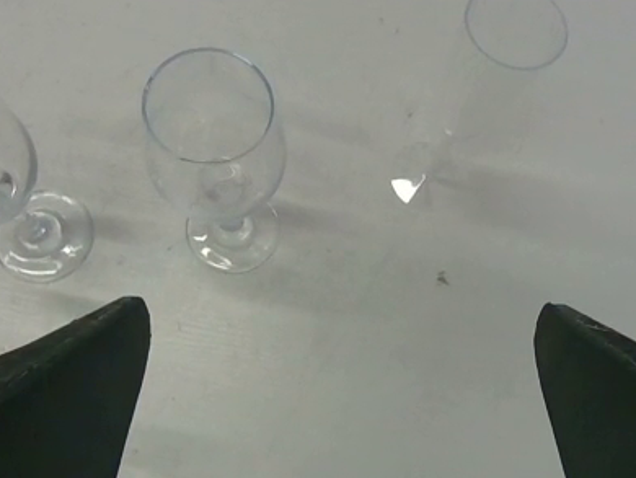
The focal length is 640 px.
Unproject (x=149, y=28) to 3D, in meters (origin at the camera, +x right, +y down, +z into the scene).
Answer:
(-0.138, -0.172, 0.532)

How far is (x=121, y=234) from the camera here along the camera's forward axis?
1.586 ft

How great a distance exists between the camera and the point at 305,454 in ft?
1.477

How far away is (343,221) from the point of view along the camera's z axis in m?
0.499

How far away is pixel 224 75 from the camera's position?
1.021 ft

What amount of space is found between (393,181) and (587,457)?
40.6 centimetres

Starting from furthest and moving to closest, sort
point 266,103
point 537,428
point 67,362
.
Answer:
point 537,428
point 266,103
point 67,362

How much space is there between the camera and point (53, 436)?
104 mm

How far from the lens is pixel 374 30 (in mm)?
548

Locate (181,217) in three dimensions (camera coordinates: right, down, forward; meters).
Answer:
(-0.102, -0.016, 0.490)

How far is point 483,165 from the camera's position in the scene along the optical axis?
522mm

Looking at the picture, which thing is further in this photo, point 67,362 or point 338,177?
point 338,177

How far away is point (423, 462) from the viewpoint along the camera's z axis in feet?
1.490

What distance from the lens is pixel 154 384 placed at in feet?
1.495

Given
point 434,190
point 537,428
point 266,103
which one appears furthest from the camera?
point 434,190

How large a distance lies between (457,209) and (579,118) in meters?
0.144

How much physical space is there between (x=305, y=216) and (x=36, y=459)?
0.403 metres

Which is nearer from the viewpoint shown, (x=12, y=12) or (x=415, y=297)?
(x=415, y=297)

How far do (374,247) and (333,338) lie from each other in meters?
0.077

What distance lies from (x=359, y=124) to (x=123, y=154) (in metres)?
0.187

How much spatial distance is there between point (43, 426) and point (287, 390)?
1.214 feet

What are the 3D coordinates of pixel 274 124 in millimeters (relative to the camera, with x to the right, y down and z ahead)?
(-21, -56, 315)

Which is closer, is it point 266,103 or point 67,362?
point 67,362
